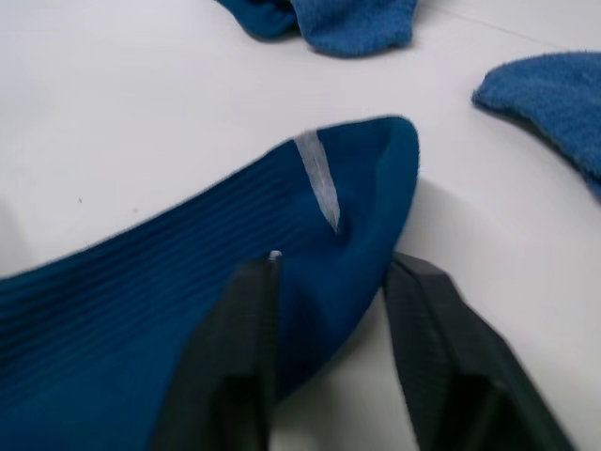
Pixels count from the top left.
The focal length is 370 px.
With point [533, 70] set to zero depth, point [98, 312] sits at -36 millimetres.
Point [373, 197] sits 115 millimetres from the camera.
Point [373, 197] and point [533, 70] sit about 98 millimetres from each other.
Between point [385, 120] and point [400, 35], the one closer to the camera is point [385, 120].
